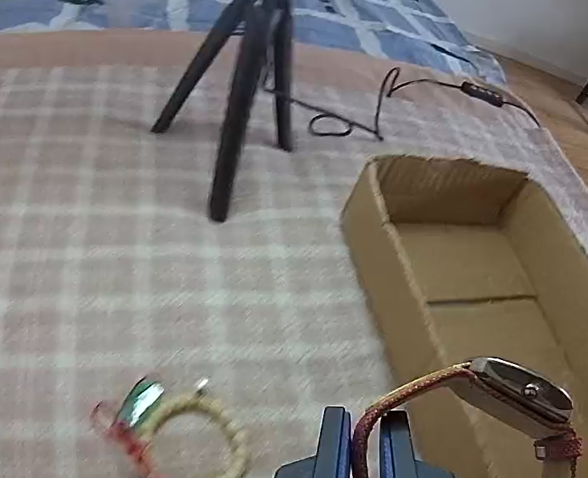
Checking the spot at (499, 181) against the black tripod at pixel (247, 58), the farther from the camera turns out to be the spot at (499, 181).
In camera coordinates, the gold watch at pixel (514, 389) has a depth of 107 mm.
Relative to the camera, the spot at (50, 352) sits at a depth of 255 mm.
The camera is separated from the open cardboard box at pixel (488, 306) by 356 mm.
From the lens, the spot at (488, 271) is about 379 mm away.
